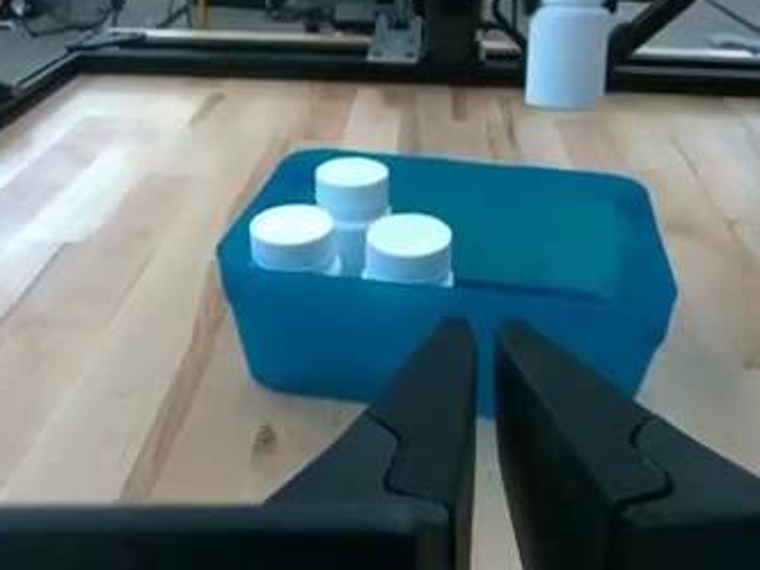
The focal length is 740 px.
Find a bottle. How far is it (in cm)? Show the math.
Location: (408, 239)
Opposite edges: (367, 245), (449, 252)
Apparent size = √((449 − 367)² + (252 − 245)²) = 82 px
True size ≈ 3.5 cm
Distance from the camera = focal length × true size ÷ apparent size = 740 × 3.5 ÷ 82 = 31.6 cm
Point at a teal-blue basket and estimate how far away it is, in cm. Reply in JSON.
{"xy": [561, 268], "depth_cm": 42.2}
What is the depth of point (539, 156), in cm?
61.2
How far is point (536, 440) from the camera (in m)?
0.079
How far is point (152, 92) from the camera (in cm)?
72.0
